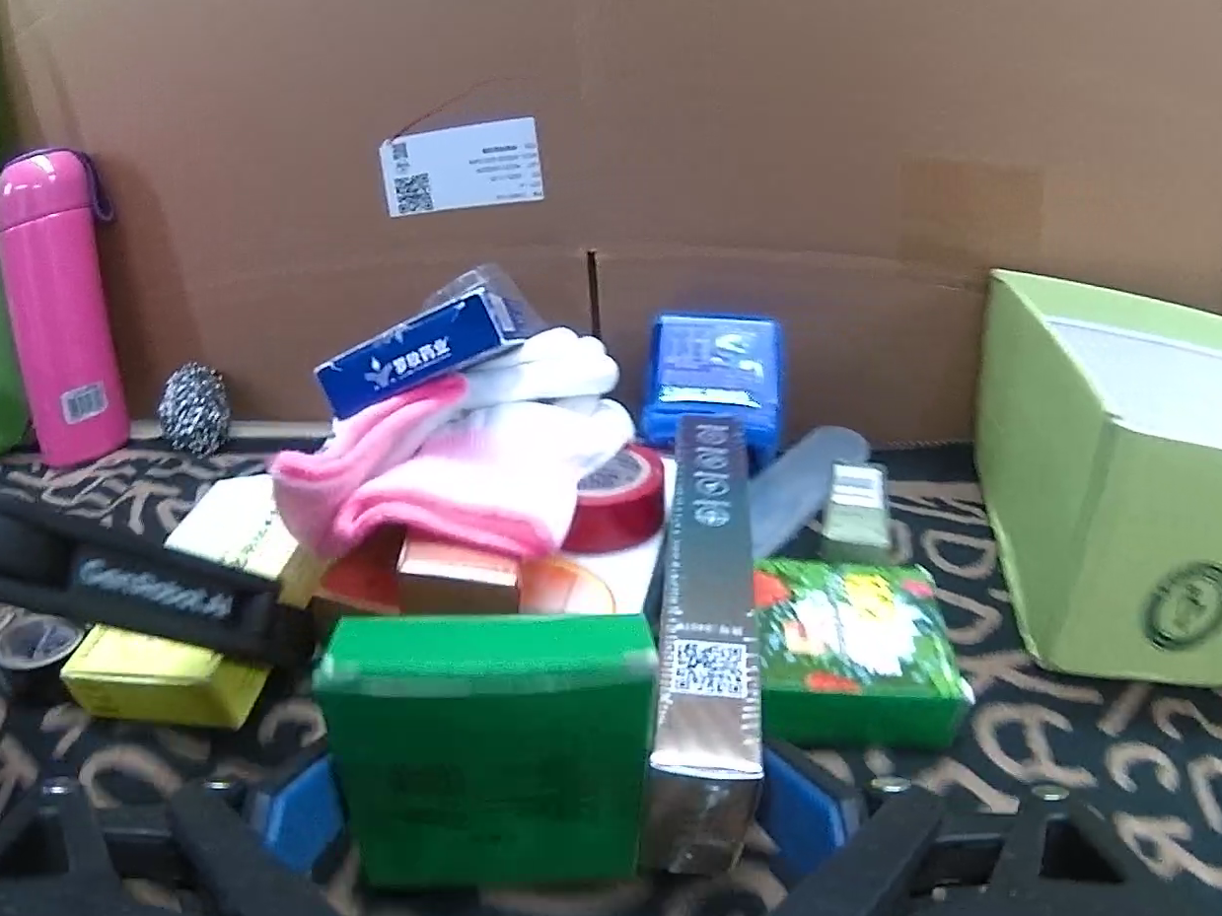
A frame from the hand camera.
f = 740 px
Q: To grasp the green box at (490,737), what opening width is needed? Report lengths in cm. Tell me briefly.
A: The green box at (490,737) is roughly 5.1 cm across.
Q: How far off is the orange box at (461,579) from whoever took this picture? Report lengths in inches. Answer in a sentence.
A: Relative to the camera, the orange box at (461,579) sits at a depth of 7.2 in.
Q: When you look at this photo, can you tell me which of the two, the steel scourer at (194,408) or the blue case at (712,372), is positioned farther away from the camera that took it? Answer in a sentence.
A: Looking at the steel scourer at (194,408) and the blue case at (712,372), the one further back is the steel scourer.
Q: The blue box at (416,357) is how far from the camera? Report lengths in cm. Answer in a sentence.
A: Measured from the camera, the blue box at (416,357) is 20.2 cm away.
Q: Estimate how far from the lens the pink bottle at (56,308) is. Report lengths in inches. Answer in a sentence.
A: From the lens, the pink bottle at (56,308) is about 13.5 in away.
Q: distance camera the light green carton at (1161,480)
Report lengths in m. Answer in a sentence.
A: The depth of the light green carton at (1161,480) is 0.140 m.
